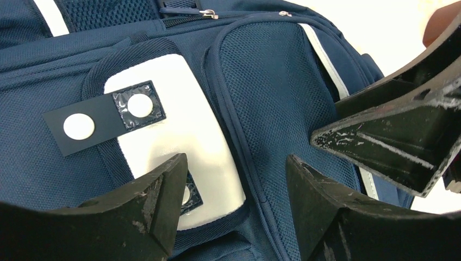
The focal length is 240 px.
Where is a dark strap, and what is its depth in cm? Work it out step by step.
Position in the image: (104, 116)
Opposite edges: (97, 96), (112, 138)
Size in the image = √((112 − 97)² + (138 − 96)²) = 45 px
Real size ≈ 2.4 cm
Distance = focal length × real size ÷ size in the image = 240 × 2.4 ÷ 45 = 12.8 cm
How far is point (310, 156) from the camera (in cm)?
17.9
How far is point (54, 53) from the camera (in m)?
0.132
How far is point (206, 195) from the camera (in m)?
0.152
